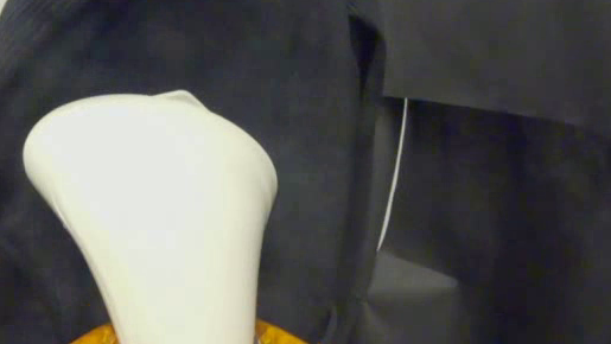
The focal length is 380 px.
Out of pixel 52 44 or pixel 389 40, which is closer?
pixel 52 44

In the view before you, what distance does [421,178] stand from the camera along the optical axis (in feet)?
2.52

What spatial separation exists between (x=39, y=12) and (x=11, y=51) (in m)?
0.02

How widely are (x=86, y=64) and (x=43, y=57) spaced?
0.060ft

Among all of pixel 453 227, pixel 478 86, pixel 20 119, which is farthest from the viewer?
pixel 453 227

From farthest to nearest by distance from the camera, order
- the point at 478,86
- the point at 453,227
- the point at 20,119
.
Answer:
1. the point at 453,227
2. the point at 478,86
3. the point at 20,119

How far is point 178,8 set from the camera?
0.476 feet

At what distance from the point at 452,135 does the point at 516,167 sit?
155 millimetres

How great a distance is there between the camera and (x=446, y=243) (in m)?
0.73

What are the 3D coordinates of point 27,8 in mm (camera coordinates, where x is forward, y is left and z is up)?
(102, 98, 72)

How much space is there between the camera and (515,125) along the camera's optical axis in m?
0.58

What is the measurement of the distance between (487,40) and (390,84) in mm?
230

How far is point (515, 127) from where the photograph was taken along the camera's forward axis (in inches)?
22.80

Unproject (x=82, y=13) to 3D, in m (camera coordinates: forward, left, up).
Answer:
(0.117, 0.082, 0.072)

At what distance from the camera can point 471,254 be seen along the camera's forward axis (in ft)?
2.24

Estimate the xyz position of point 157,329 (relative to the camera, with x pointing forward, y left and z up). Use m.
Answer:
(0.099, 0.041, -0.055)

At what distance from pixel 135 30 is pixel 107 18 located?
0.01m

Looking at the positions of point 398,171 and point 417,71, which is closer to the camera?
point 417,71

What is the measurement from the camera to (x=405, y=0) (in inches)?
25.06

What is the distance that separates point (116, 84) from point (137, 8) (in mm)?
40

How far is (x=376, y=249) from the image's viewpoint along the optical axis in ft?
2.80

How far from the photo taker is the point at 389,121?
0.77m
